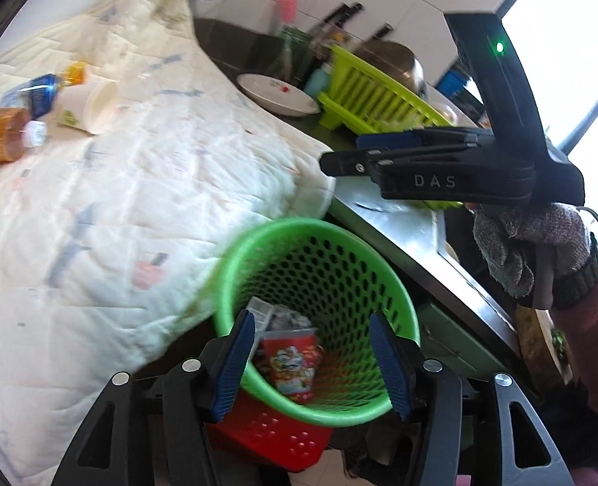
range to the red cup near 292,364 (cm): 33
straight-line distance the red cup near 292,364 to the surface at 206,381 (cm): 28
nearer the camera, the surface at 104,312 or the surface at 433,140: surface at 104,312
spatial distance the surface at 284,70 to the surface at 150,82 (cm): 41
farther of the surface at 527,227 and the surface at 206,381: surface at 527,227
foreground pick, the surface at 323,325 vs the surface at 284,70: surface at 323,325
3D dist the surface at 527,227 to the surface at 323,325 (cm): 41
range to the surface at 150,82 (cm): 33
